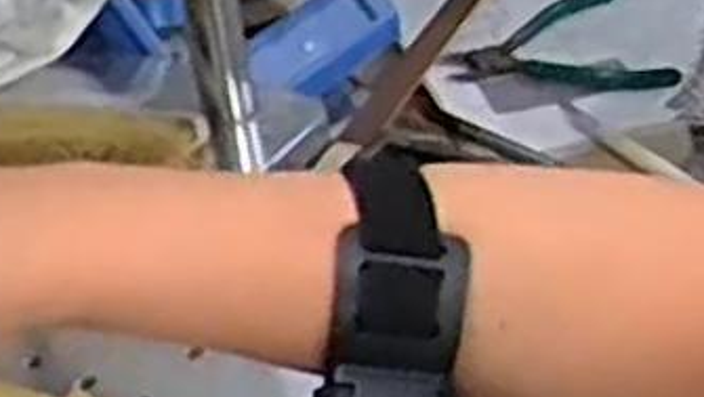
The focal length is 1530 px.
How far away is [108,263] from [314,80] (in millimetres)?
451

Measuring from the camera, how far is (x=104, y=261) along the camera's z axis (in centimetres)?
40.9

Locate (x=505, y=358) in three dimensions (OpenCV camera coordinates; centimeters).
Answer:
(4.3, 4.4, 42.2)

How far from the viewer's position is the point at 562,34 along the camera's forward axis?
0.867m

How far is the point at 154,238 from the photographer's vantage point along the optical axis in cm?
41.2

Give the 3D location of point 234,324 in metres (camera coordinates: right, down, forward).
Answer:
(-0.032, 0.034, 0.415)

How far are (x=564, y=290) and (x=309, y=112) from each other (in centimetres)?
29.9

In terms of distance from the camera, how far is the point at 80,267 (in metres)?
0.408

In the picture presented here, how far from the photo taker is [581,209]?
0.420 m

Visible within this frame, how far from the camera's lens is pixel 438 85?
0.840 metres

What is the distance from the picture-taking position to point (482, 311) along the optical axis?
416 millimetres

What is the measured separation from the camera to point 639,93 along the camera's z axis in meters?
0.806

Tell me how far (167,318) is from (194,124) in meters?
0.254

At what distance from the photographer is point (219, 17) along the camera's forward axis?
663 millimetres

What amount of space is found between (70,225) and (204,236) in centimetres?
3.5

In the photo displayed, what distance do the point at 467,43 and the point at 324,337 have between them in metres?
0.468

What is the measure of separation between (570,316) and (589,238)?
0.022 meters

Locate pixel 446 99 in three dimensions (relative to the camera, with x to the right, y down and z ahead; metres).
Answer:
(0.051, -0.053, 0.825)
